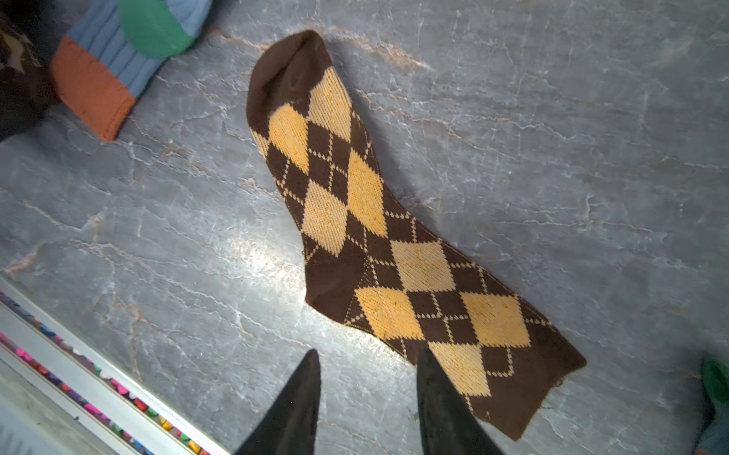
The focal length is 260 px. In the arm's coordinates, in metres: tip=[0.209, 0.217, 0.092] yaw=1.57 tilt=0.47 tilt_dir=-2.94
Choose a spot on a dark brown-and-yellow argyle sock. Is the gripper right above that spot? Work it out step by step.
Dark brown-and-yellow argyle sock: at (391, 281)
Going straight down, the gripper lands at: (379, 302)
Gap right in the image ≈ 0.008 m
Gap up in the image ≈ 0.013 m
Image right, in the arm's axes = (cos(yaw), sin(yaw)) = (cos(1.57), sin(1.57)) = (0.001, 1.000)
Image up, in the arm's axes = (-sin(yaw), cos(yaw)) = (-1.000, 0.001)
Move = gap right * image right + gap up * image up = 0.008 * (0.001, 1.000) + 0.013 * (-1.000, 0.001) = (-0.013, 0.008) m
Target = tip + move = (0.209, 0.217) + (-0.013, 0.008) = (0.196, 0.225) m
Distance to move = sqrt((-0.013)^2 + 0.008^2) = 0.015 m
Lined up (within 0.02 m)? 0.015 < 0.02, so yes
